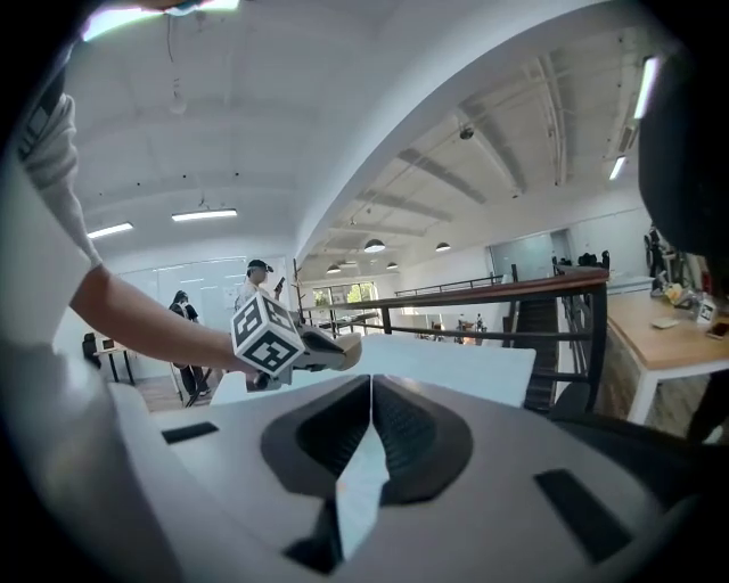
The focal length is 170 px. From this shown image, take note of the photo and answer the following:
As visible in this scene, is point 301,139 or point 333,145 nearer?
point 333,145

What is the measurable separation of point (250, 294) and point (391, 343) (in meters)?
1.355

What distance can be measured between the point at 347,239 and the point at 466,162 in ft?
14.364

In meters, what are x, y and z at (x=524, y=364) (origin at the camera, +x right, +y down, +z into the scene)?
(0.483, 0.229, 0.408)

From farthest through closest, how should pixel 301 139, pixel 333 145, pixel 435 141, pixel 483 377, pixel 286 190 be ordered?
pixel 286 190, pixel 435 141, pixel 301 139, pixel 333 145, pixel 483 377

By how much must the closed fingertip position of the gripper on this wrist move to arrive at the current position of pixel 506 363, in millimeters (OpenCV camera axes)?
(450, 182, 345)

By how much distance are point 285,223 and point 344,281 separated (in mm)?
3210

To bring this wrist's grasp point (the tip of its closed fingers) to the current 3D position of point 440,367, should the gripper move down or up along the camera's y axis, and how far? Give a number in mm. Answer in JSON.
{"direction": "down", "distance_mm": 216}

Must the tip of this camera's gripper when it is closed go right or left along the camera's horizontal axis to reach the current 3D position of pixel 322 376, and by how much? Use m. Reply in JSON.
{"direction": "left", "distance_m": 0.186}

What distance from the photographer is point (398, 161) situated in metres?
2.955

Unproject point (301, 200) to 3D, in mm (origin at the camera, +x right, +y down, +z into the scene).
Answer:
(-1317, -1738, 2932)

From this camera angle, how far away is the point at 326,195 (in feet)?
6.295

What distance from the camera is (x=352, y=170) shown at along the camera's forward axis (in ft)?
4.466

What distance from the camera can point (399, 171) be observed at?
329.0cm

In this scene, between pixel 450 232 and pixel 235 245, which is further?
pixel 450 232

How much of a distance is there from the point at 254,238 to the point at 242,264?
0.669m

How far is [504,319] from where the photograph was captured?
3738mm

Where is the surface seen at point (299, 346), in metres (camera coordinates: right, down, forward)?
(-0.089, 0.068, 0.200)

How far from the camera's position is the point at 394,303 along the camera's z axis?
48.86 inches

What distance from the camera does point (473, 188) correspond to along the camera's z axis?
13.818ft

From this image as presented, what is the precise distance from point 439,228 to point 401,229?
5.358 ft

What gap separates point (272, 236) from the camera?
3678 millimetres

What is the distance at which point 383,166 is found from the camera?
1.298 meters

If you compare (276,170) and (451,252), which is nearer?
(276,170)

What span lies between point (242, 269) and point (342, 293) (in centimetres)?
370.3

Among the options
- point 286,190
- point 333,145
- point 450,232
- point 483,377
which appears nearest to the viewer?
point 483,377

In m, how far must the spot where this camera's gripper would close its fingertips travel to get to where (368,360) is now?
0.698
